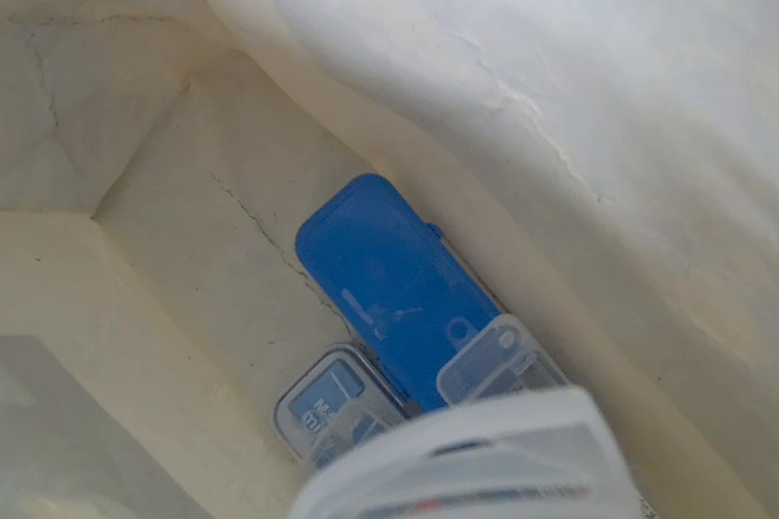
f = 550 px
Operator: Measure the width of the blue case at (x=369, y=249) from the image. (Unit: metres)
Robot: 0.05 metres
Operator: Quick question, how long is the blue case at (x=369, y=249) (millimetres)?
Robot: 80 millimetres
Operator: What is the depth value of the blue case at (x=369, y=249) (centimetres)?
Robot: 23 centimetres
